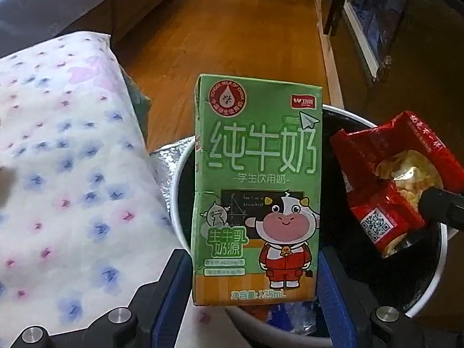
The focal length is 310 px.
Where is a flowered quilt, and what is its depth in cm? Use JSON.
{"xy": [48, 235], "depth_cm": 13.9}
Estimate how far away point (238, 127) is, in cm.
10.7
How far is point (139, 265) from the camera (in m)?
0.140
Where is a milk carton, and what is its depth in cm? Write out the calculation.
Position in the image: (257, 189)
Edge pixels: (253, 305), (260, 79)
Apparent size = √((260 - 253)² + (305 - 79)²) = 226 px
Actual size ≈ 8.1 cm
Distance = focal length × actual size / apparent size = 310 × 8.1 / 226 = 11.1 cm
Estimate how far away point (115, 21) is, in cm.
97.3
